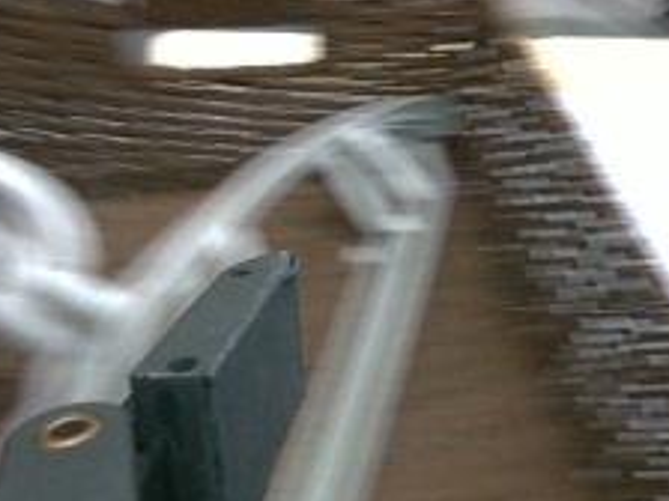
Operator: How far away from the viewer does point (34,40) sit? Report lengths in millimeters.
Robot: 298
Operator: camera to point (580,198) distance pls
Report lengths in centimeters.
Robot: 25.9
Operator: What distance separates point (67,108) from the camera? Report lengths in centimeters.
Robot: 32.5
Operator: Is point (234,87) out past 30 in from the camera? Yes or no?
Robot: No
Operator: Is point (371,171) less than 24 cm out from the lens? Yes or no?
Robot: No
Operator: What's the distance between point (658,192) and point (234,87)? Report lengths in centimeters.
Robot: 27.2
